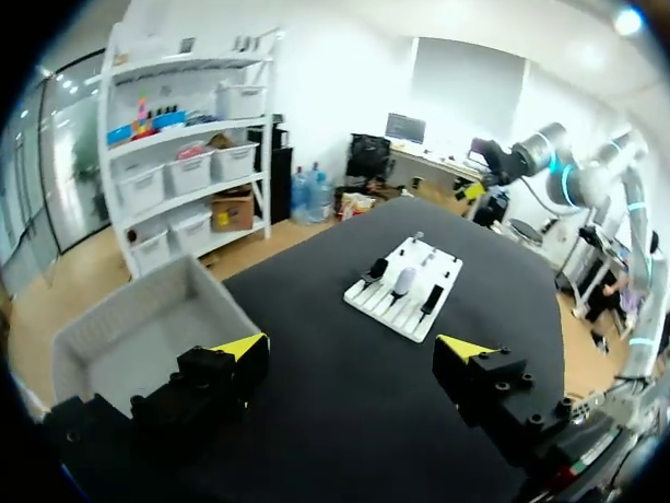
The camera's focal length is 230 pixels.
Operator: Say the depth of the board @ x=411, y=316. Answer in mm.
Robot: 366mm
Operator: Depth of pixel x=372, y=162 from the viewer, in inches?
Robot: 88in
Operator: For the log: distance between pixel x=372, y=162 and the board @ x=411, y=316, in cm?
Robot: 215cm
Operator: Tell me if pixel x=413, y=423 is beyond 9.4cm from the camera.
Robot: yes
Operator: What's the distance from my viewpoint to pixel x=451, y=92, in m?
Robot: 2.14m
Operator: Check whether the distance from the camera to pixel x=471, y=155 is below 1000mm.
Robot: no
